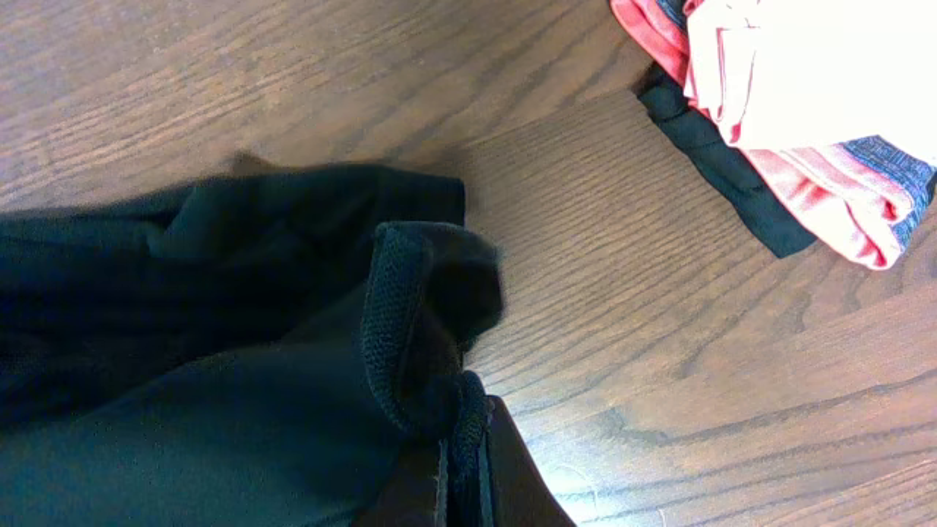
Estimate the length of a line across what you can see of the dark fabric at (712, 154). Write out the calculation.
Physical size ≈ 13.2 cm
Opposite edges: (649, 84), (798, 251)
Size in pixels = √((798 − 649)² + (251 − 84)²) = 224 px
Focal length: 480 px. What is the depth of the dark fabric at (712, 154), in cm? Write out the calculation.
Distance = focal length × physical size ÷ size in pixels = 480 × 13.2 ÷ 224 = 28.3 cm
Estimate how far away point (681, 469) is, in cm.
28.5
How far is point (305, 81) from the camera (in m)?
0.293
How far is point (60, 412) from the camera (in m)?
0.277
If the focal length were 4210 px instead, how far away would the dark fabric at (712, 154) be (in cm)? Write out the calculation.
Distance = focal length × physical size ÷ size in pixels = 4210 × 13.2 ÷ 224 = 248.1 cm
